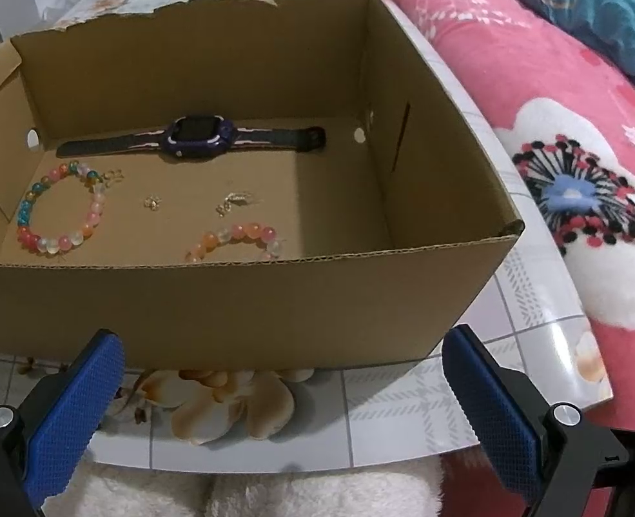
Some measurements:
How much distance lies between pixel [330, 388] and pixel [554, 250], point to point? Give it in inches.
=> I'd say 6.6 in.
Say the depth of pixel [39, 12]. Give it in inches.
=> 47.7 in from the camera.
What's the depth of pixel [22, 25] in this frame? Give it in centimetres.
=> Looks like 123.0 cm.
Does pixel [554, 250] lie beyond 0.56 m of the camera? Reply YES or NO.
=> NO
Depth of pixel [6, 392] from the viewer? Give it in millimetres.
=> About 175 mm.
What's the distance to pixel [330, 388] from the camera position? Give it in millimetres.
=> 197 mm, roughly.
